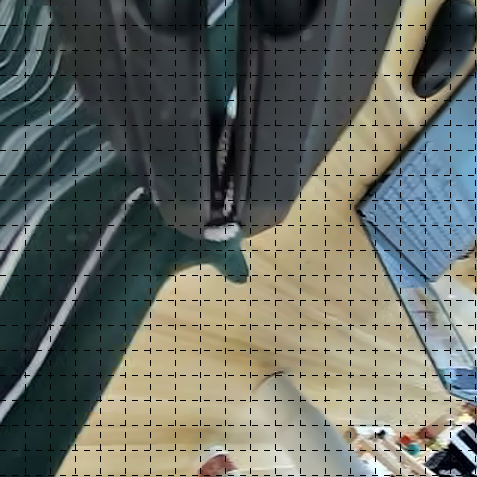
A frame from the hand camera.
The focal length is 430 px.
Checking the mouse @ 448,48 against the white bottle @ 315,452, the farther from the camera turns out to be the white bottle.
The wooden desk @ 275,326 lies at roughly 59.0 centimetres from the camera.
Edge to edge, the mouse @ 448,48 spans 5.1 centimetres.
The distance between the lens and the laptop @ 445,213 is 64.0 centimetres.
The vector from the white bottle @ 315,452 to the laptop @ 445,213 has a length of 39.4 centimetres.
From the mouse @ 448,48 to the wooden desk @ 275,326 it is 37.7 centimetres.
